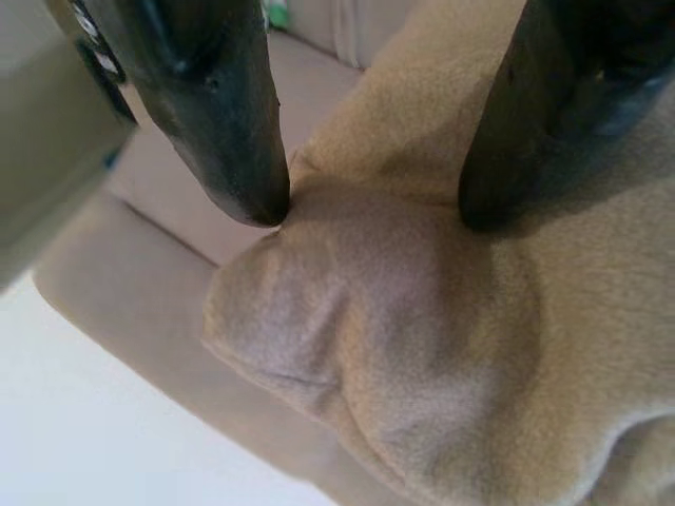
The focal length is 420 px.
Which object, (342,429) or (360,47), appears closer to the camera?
(342,429)

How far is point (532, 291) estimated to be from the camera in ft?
0.293

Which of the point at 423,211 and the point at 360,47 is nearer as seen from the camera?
the point at 423,211

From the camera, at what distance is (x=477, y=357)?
88 millimetres

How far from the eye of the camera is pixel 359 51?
0.655 metres

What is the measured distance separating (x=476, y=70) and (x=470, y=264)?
4.7 centimetres

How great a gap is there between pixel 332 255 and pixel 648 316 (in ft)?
0.193

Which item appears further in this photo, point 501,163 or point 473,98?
point 473,98

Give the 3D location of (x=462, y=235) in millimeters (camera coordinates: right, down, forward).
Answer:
(28, -5, 94)

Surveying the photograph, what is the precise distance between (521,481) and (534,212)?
0.054 m

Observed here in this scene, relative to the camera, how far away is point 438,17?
119 millimetres

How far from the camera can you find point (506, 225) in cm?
9.2

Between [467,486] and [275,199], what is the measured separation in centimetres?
7.2

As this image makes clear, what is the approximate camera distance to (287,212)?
98 mm

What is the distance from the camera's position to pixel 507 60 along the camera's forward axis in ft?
0.221

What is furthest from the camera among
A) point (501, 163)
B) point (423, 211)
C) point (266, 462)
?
point (266, 462)

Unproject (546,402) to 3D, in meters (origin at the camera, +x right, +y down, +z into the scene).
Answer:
(0.042, 0.028, 0.082)

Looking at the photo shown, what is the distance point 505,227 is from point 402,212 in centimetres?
2.3

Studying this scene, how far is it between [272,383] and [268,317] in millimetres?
18

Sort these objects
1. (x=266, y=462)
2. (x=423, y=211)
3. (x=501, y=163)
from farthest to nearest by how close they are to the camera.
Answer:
(x=266, y=462) → (x=423, y=211) → (x=501, y=163)

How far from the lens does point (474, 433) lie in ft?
0.287

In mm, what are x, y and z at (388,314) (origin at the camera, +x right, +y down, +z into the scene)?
(10, 11, 86)

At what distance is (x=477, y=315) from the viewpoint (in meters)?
0.090
